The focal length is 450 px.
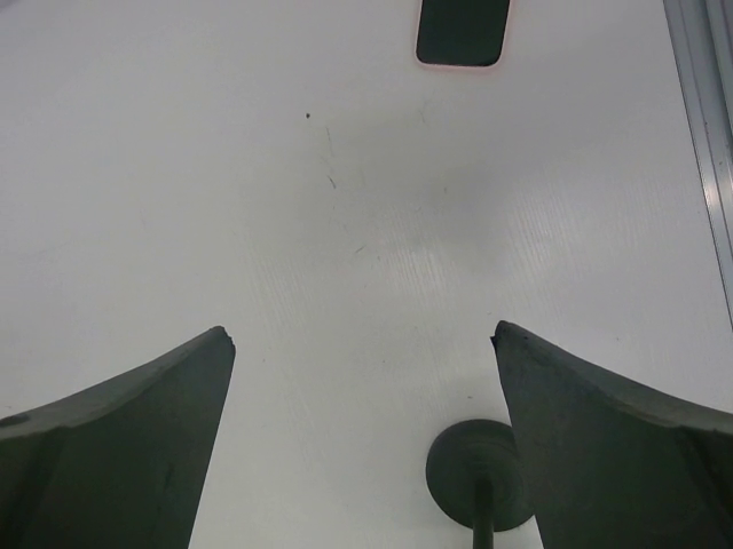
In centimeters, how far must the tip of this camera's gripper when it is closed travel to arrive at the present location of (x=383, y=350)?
29.4

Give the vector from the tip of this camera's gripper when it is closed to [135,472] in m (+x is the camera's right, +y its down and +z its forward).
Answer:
(-0.044, 0.020, -0.062)

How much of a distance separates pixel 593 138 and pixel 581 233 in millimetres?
78

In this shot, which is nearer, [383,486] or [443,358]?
[443,358]

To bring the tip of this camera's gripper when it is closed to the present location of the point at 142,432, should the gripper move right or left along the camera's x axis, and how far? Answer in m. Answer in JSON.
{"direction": "left", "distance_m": 0.044}

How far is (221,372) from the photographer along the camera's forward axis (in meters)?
0.137

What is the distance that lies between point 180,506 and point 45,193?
1.768ft

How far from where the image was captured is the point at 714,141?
354 millimetres

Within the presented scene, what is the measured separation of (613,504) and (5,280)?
67.9 centimetres

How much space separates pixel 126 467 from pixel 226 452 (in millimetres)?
468

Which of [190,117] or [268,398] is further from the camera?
[268,398]

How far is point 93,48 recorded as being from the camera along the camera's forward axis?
460mm

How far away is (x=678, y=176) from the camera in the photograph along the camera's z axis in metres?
0.352

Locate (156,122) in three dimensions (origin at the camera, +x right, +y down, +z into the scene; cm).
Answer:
(-21.8, -16.3, 45.7)

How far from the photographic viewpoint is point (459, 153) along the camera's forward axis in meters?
0.390

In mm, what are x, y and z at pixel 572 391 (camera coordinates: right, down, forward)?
(43, 23, 94)

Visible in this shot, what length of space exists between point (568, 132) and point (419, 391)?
0.268m

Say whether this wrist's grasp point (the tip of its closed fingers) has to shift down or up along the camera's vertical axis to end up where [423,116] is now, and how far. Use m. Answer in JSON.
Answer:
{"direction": "up", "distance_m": 0.163}

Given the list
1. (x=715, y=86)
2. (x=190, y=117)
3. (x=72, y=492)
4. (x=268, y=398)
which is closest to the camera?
(x=72, y=492)

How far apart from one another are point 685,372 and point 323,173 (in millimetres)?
362

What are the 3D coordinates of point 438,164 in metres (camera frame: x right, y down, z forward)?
(0.062, -0.104, 0.396)

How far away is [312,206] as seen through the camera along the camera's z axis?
43.2cm

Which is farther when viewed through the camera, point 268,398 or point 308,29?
point 268,398

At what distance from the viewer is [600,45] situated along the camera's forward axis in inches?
13.78

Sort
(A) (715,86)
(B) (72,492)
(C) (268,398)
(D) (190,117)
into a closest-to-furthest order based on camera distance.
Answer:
1. (B) (72,492)
2. (A) (715,86)
3. (D) (190,117)
4. (C) (268,398)

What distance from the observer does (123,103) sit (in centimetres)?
46.3

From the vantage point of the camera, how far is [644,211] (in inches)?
14.26
